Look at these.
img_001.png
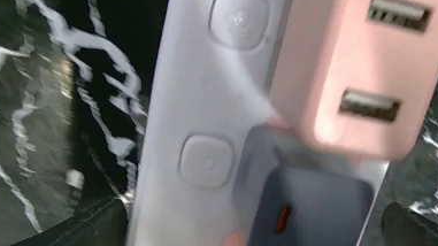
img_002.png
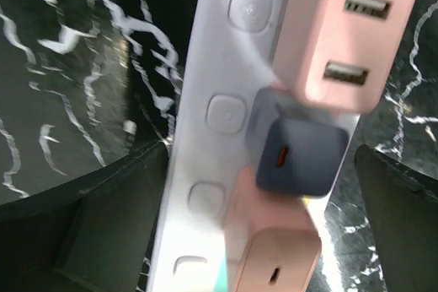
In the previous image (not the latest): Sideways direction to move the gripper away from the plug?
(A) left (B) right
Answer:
A
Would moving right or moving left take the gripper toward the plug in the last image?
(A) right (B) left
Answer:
A
